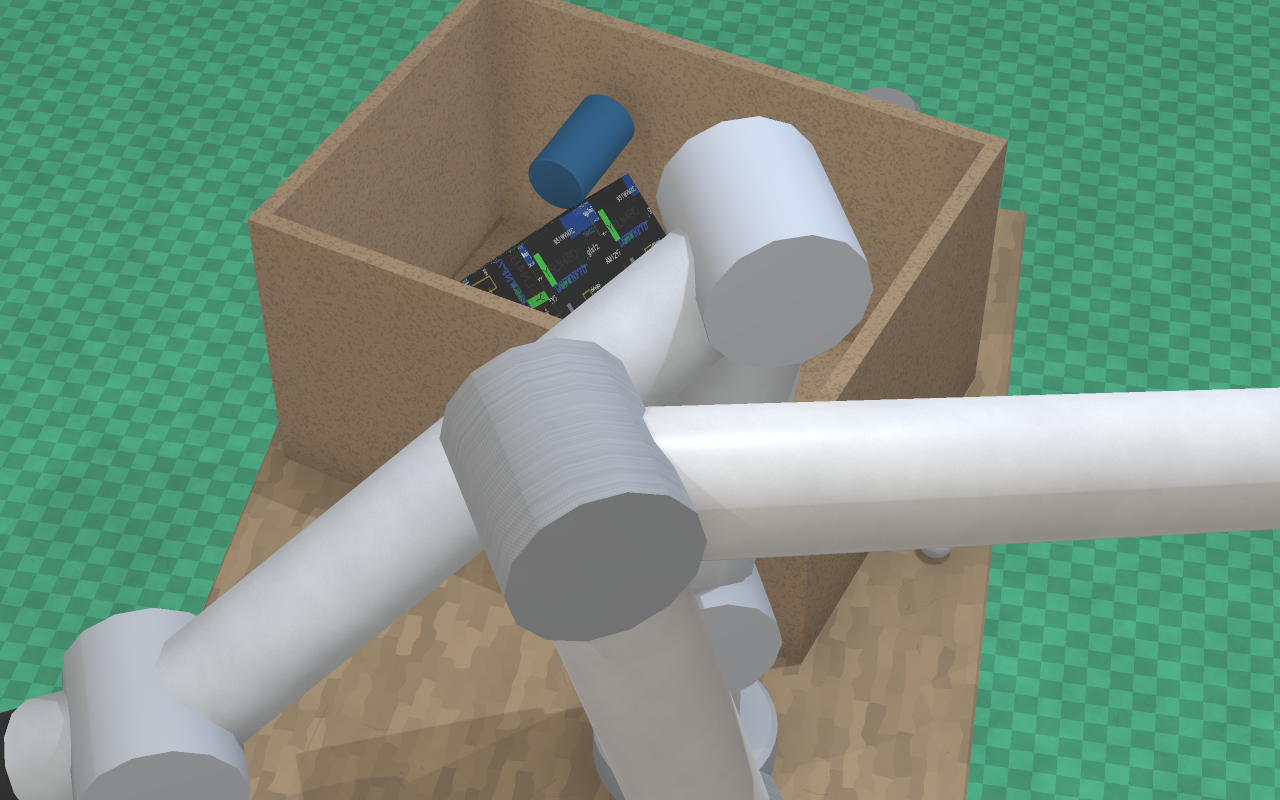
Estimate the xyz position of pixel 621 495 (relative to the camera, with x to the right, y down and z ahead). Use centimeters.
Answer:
(-0.7, 3.8, 95.6)

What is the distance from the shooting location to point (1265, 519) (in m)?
1.121

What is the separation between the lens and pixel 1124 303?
9.366ft

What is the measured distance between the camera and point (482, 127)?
176.6 cm

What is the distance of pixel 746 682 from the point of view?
54.55 inches

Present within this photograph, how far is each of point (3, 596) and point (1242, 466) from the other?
1.730 meters

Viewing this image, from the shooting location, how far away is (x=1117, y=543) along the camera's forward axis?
2585mm

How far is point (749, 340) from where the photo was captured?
119.0 centimetres

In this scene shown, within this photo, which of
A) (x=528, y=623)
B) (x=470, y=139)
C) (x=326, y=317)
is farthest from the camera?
(x=470, y=139)

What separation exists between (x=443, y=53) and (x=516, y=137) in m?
0.135

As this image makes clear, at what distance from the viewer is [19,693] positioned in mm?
2442

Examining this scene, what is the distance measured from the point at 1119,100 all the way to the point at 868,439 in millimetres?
2200

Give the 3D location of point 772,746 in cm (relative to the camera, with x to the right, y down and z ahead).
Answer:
(8.1, 21.2, 146.4)

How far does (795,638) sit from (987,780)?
2.932 feet

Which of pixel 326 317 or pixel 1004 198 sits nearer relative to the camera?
pixel 326 317

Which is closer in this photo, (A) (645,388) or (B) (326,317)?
(A) (645,388)

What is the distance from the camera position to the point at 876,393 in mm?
1491
